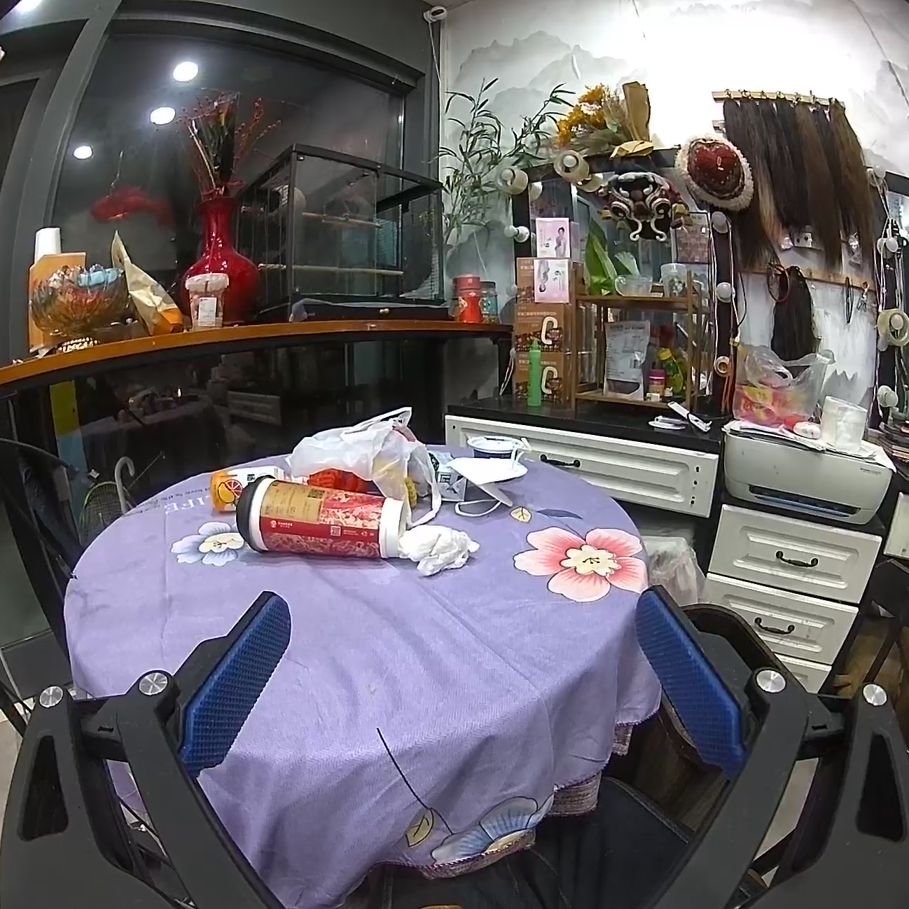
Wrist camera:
true length of the crumpled white tissue at (x=441, y=550): 0.080 m
the crumpled white tissue at (x=441, y=550) width: 0.049 m
farther from viewpoint the crumpled white tissue at (x=441, y=550) vs the white face mask at (x=487, y=473): the white face mask
nearer the camera, the white plastic bag at (x=364, y=452) or the purple flowered cloth at (x=392, y=666): the purple flowered cloth
viewer distance to the printer at (x=805, y=477): 0.676 m
